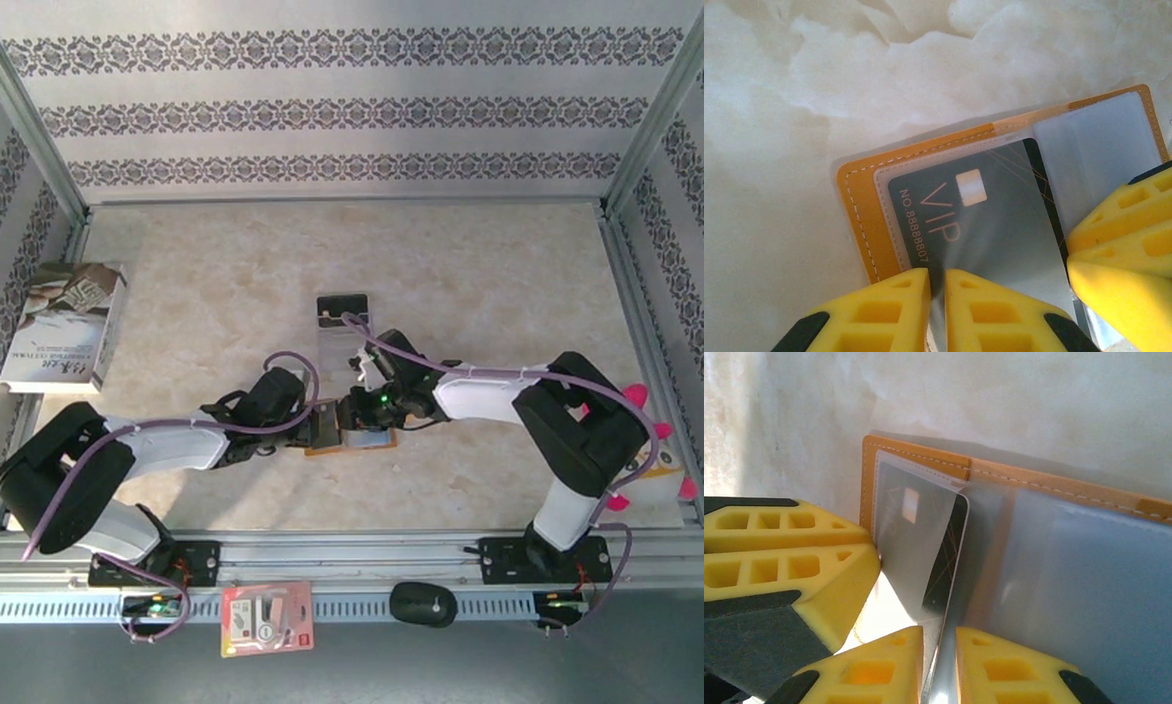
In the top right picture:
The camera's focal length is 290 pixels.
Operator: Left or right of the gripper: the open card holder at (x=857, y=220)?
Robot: Left, judging by the image.
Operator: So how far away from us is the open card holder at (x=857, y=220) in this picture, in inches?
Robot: It's 3.6 inches away.
